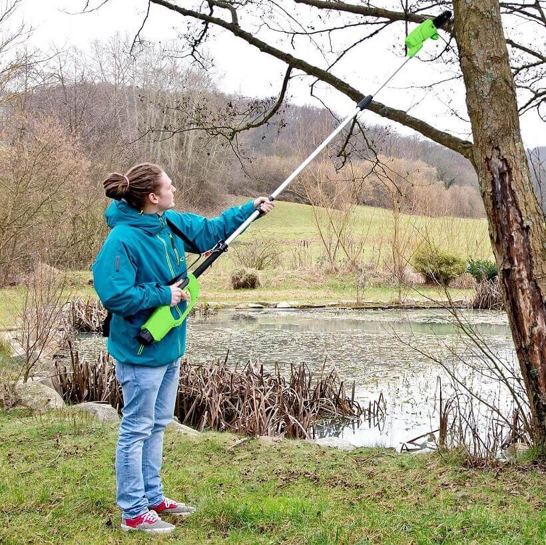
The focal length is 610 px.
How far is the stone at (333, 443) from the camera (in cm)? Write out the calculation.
Opposite edges: (315, 440), (356, 447)
True size ≈ 33.0 cm
Size in pixels = sqrt((356 - 315)^2 + (447 - 440)^2) = 42 px
Depth = focal length * true size / size in pixels = 610 * 33.0 / 42 = 479.3 cm
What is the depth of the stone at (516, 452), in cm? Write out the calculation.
Opposite edges: (505, 456), (528, 446)
True size ≈ 16.9 cm
Size in pixels = sqrt((528 - 505)^2 + (456 - 446)^2) = 25 px
Depth = focal length * true size / size in pixels = 610 * 16.9 / 25 = 412.4 cm
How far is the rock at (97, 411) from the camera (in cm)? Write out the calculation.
Opposite edges: (76, 408), (118, 415)
True size ≈ 36.3 cm
Size in pixels = sqrt((118 - 76)^2 + (415 - 408)^2) = 43 px
Depth = focal length * true size / size in pixels = 610 * 36.3 / 43 = 515.0 cm
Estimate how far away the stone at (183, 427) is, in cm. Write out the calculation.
Opposite edges: (170, 422), (199, 435)
True size ≈ 25.0 cm
Size in pixels = sqrt((199 - 170)^2 + (435 - 422)^2) = 32 px
Depth = focal length * true size / size in pixels = 610 * 25.0 / 32 = 476.6 cm
